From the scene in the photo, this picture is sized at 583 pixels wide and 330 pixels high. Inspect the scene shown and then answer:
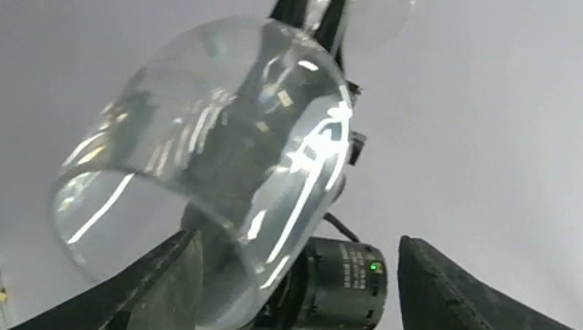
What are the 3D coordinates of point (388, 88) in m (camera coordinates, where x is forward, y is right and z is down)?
(0.761, 0.129, -0.101)

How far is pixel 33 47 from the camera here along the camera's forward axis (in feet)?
2.359

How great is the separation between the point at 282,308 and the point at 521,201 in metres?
0.588

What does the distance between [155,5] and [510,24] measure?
45.6 centimetres

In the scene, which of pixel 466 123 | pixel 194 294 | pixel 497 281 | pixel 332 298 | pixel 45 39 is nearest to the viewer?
pixel 194 294

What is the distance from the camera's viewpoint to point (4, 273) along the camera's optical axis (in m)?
0.808

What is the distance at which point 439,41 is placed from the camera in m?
0.747

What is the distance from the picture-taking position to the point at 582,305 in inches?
34.33

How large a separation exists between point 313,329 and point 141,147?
0.706 feet

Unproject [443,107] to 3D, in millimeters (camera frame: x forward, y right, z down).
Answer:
(772, 207, -78)

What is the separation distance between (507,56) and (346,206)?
29.7cm

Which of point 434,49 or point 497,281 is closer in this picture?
point 434,49

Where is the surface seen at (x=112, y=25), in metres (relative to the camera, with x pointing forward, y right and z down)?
(0.718, -0.221, -0.172)

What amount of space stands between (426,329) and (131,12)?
2.236 feet

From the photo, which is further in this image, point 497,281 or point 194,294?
point 497,281

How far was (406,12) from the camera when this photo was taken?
733 millimetres

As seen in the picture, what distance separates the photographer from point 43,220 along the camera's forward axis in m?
0.787

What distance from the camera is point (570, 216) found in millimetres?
828

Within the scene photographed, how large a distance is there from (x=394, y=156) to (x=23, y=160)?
1.620 feet

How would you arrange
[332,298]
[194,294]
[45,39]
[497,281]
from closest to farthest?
[194,294] < [332,298] < [45,39] < [497,281]

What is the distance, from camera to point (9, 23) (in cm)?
70.9

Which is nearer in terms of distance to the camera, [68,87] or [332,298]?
[332,298]

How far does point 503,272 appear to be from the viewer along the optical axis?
2.783ft
